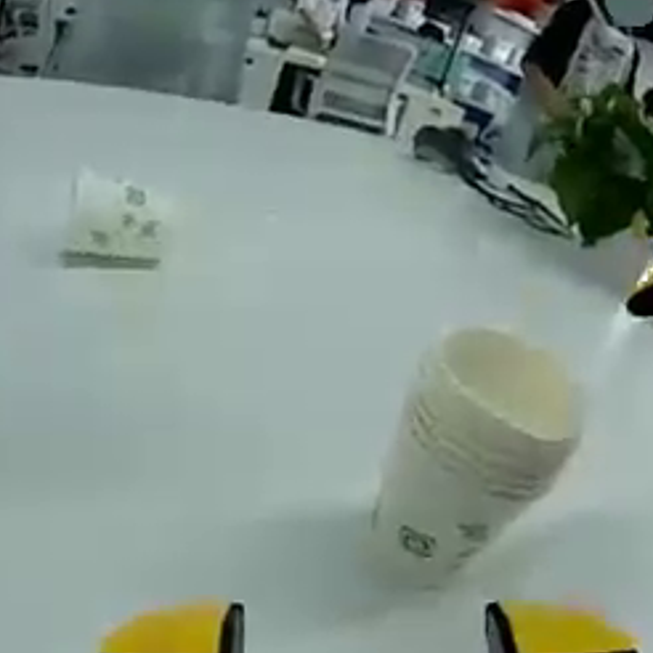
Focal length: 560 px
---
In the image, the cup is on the right.
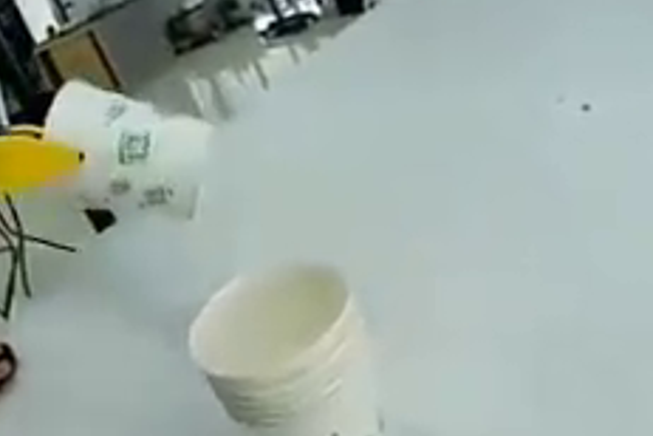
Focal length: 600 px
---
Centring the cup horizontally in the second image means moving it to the right.
